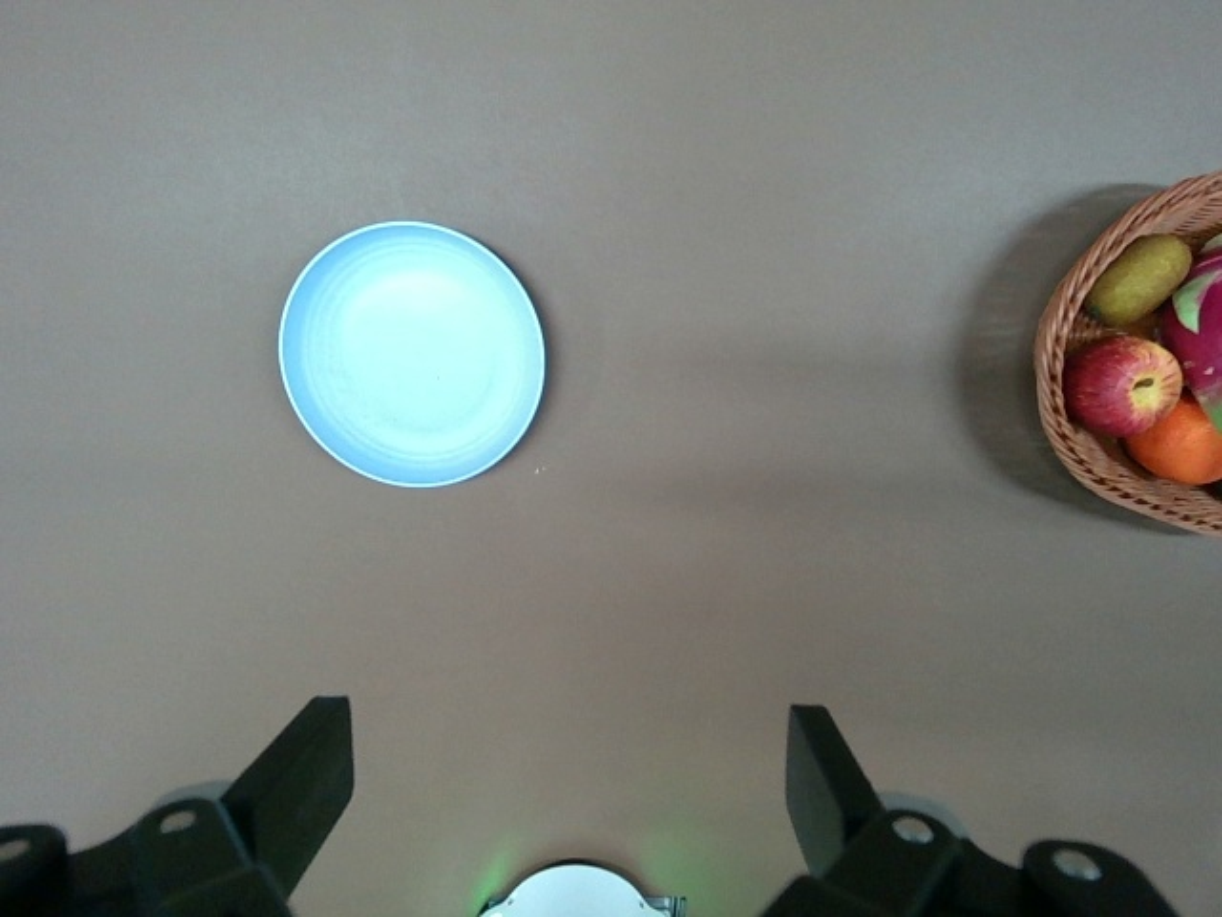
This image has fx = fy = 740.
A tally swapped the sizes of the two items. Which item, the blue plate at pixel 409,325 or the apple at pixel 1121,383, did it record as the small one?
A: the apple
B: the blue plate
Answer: B: the blue plate
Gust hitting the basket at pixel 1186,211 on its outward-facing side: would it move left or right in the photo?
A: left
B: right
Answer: A: left
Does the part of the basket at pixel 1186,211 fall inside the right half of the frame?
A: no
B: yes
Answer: B: yes
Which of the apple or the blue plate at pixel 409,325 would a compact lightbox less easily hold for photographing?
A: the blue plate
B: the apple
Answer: A: the blue plate
